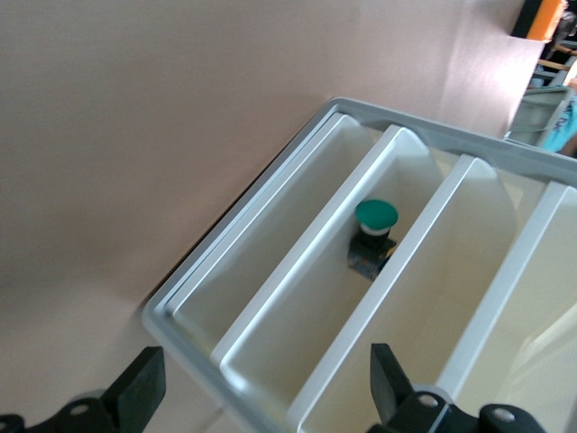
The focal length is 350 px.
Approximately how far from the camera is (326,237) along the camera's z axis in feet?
0.97

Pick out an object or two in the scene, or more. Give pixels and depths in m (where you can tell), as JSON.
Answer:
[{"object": "drawer", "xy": [302, 298]}, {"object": "button", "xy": [374, 226], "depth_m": 0.314}]

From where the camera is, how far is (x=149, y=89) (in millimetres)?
221

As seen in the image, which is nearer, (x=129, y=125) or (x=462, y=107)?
(x=129, y=125)

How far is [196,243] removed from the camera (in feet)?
1.03

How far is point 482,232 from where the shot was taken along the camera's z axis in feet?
1.16

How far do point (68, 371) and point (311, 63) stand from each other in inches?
13.01

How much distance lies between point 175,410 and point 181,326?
0.20 meters

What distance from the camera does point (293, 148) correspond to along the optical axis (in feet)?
1.13

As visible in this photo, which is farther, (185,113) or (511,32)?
(511,32)

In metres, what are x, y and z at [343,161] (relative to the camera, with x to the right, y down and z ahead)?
(0.058, -0.067, 0.394)

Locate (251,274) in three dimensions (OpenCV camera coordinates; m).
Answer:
(-0.039, 0.054, 0.347)

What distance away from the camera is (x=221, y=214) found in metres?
0.32

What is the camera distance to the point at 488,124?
1.01 metres

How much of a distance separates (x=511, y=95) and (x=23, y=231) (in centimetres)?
127.7

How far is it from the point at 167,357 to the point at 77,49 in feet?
0.94

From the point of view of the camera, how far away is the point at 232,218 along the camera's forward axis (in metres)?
0.32

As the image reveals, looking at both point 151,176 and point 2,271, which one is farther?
point 151,176
